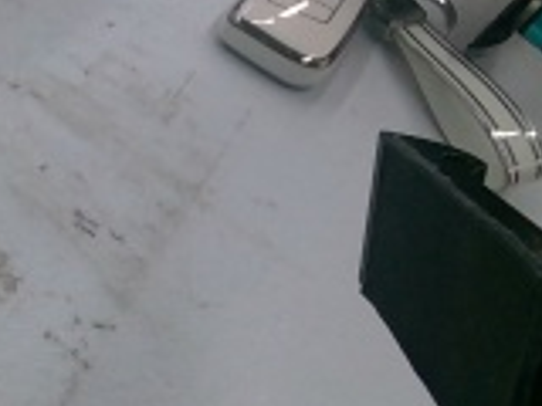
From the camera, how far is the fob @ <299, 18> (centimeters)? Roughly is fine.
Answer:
About 27 cm.
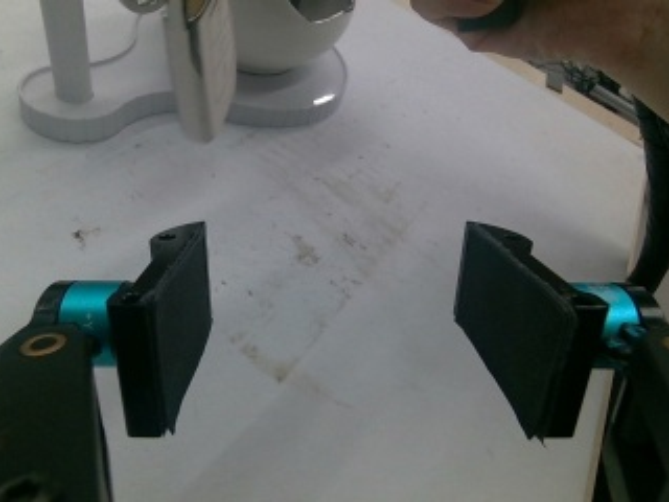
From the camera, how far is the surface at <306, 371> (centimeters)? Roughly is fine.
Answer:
About 21 cm.
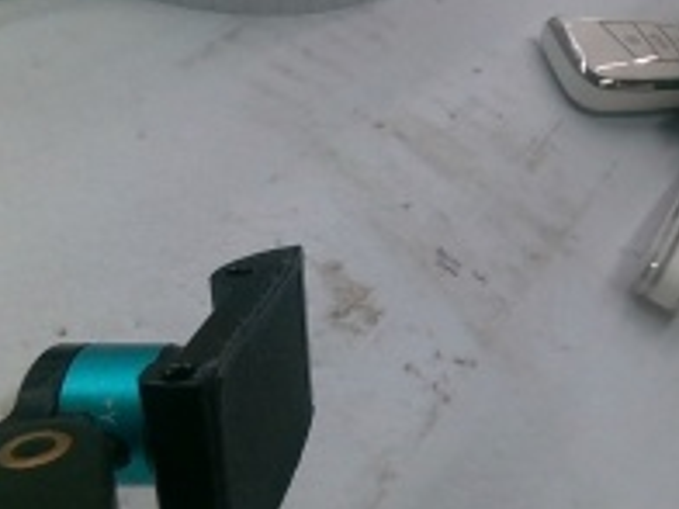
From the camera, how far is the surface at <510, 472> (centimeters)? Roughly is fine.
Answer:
About 17 cm.
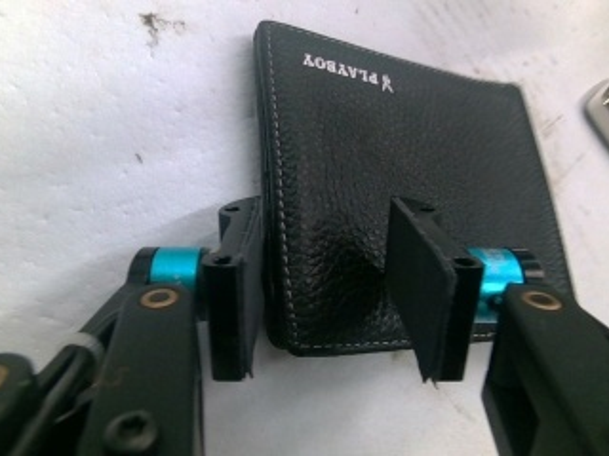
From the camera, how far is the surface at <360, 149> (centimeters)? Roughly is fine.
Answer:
About 11 cm.
